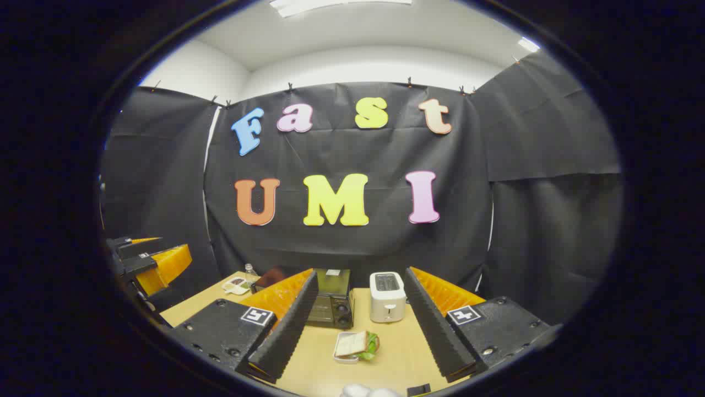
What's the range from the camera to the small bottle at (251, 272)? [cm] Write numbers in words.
Sixty centimetres.
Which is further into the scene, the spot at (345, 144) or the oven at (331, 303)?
The spot at (345, 144).
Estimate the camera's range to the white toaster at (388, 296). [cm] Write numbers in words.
Fifty centimetres.
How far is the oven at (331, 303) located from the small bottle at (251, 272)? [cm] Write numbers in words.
Thirty-eight centimetres.
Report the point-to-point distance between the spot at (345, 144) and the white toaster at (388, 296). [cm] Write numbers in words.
Eighty-eight centimetres.
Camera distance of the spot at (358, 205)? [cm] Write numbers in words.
Ninety-three centimetres.
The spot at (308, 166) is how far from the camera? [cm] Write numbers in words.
Ninety-eight centimetres.
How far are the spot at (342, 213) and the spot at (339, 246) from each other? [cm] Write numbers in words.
Twenty centimetres.
